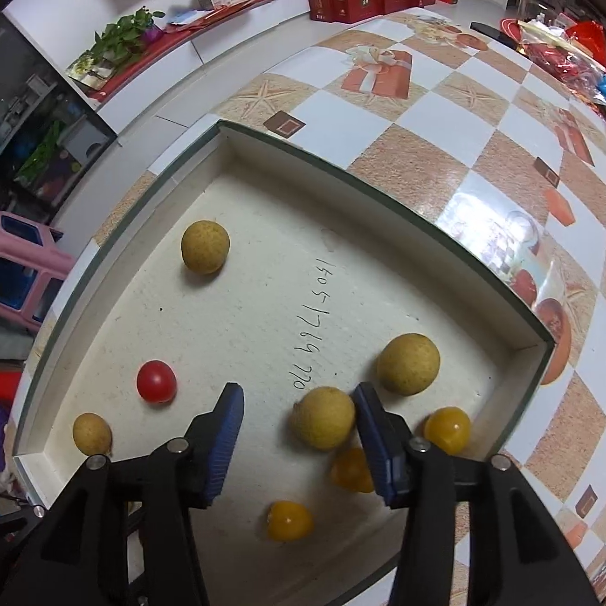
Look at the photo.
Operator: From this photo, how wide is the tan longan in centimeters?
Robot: 2.6 centimeters
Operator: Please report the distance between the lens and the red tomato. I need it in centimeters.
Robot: 12.4 centimeters
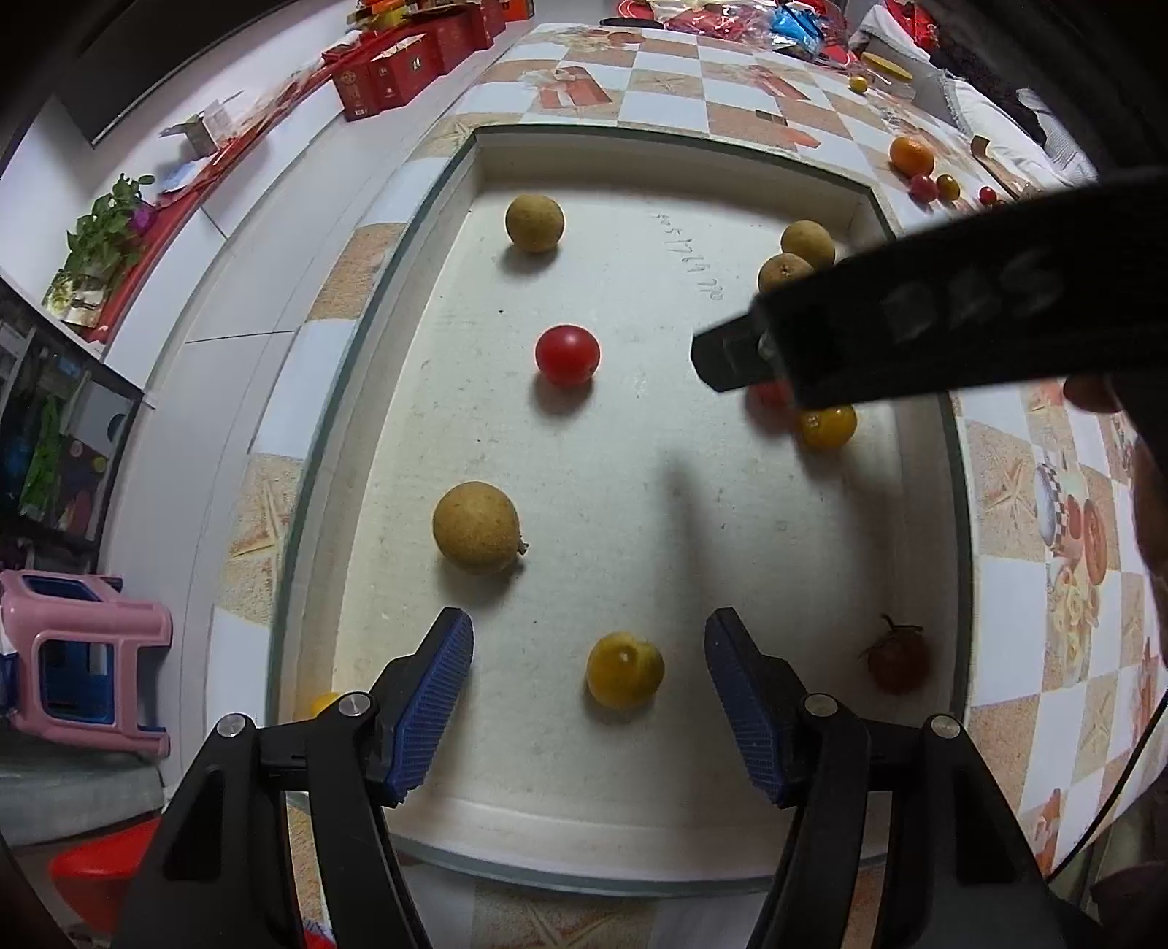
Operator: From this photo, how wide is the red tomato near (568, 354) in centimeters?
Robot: 2.2 centimeters
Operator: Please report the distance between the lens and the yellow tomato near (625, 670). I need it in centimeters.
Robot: 11.3 centimeters
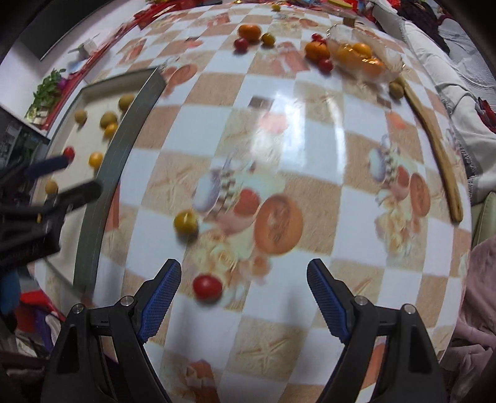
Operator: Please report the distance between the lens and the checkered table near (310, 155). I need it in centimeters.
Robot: 16.9 centimeters
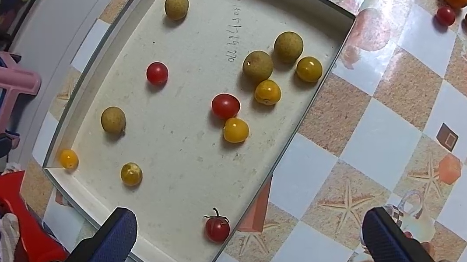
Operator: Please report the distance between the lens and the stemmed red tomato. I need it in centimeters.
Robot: 22.2 centimeters
